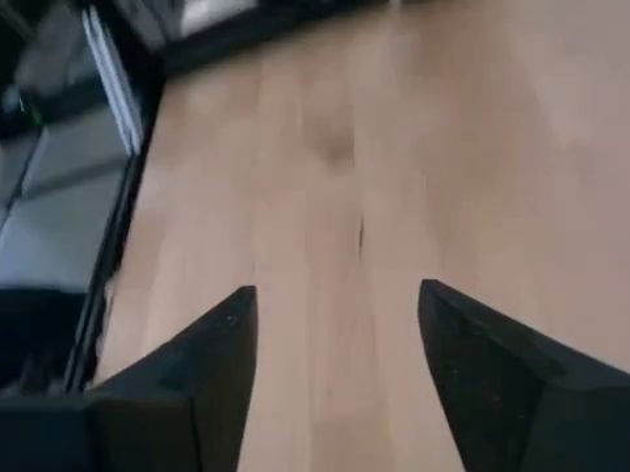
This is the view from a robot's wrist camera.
> Distance from point x=235, y=98 to point x=418, y=287?
A: 48.6 cm
B: 28.6 cm
B
> I'd like to know how much farther point x=235, y=98 is than point x=441, y=80 from where the camera is.
A: 13.0 cm
B: 19.5 cm
C: 8.7 cm
D: 5.8 cm
C
> Estimate how far point x=536, y=400 lies from point x=393, y=324 in the physical scene.
A: 44.8 cm
B: 20.9 cm
B
> How far is point x=526, y=91 from me, looking through this camera?
A: 130.6 cm
B: 32.4 cm
C: 65.1 cm
B
> What's the distance between point x=441, y=80 and point x=324, y=413?
A: 27.4 cm
B: 12.6 cm
A
> Need to know if point x=536, y=400 is further from the camera than point x=418, y=287.
A: No
B: Yes
A
> What's the camera's distance to point x=324, y=413?
A: 115.1 cm
B: 12.1 cm
C: 54.4 cm
D: 25.7 cm
D
